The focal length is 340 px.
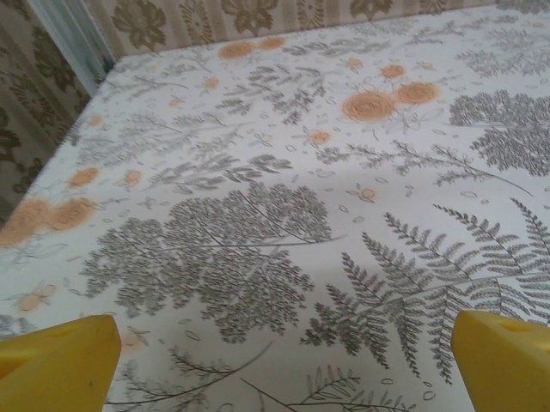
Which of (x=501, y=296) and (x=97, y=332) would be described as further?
(x=501, y=296)

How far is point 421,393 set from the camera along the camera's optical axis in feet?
0.46

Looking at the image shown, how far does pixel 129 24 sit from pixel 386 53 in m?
0.32

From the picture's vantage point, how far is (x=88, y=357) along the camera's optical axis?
0.08 meters

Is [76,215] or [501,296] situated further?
[76,215]

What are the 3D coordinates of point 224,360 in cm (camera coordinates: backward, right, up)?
(-16.1, -2.6, -7.5)

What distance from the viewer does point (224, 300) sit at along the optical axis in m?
0.18

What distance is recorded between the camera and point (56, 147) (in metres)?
0.39

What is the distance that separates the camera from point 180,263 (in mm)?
201

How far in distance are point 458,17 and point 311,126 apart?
0.22 metres

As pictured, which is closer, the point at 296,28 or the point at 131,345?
the point at 131,345

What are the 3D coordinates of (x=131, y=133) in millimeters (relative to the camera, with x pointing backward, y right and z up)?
(-299, -131, 66)

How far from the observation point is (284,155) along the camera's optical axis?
0.25 m

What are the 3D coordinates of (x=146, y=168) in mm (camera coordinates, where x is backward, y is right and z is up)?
(-264, -104, 30)

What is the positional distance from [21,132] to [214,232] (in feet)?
0.93

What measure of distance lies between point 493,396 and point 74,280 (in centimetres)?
21.8

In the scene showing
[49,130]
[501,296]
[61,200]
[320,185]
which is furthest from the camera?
[49,130]

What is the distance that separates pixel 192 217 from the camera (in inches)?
8.78

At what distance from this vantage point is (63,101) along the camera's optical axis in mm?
408

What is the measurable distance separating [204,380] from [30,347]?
0.10 meters

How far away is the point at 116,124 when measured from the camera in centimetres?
31.3

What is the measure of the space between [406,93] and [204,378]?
25.2 centimetres

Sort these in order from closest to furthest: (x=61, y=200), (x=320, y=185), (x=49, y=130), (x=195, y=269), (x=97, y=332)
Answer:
1. (x=97, y=332)
2. (x=195, y=269)
3. (x=320, y=185)
4. (x=61, y=200)
5. (x=49, y=130)
